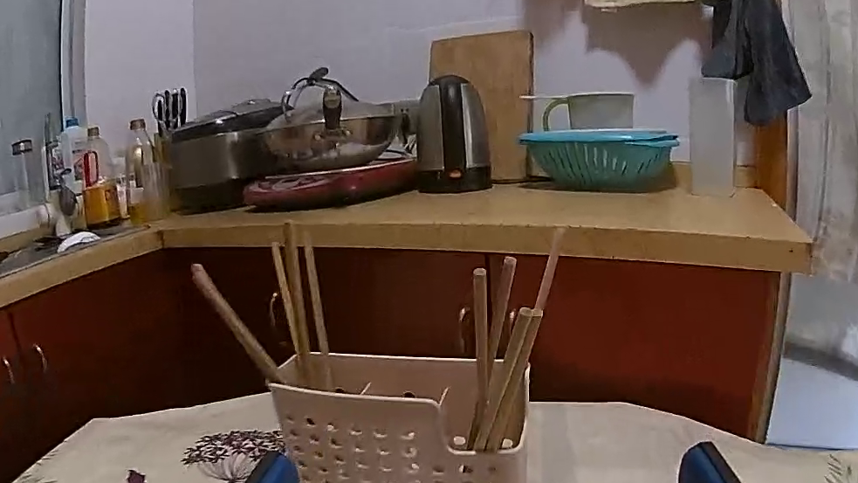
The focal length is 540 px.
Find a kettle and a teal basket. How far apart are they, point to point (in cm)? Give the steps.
Kettle: at (455, 156), depth ≈ 98.1 cm
Teal basket: at (580, 160), depth ≈ 91.3 cm
Gap across the image ≈ 22.7 cm
Depth gap = 98.1 - 91.3 = 6.8 cm
Distance = √(gap across the image² + depth gap²) = √(22.7² + 6.8²) = 23.7 cm
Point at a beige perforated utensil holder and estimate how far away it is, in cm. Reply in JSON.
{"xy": [382, 475], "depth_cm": 36.7}
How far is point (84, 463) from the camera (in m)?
0.49
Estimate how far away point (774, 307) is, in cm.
60.3
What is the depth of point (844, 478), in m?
0.42
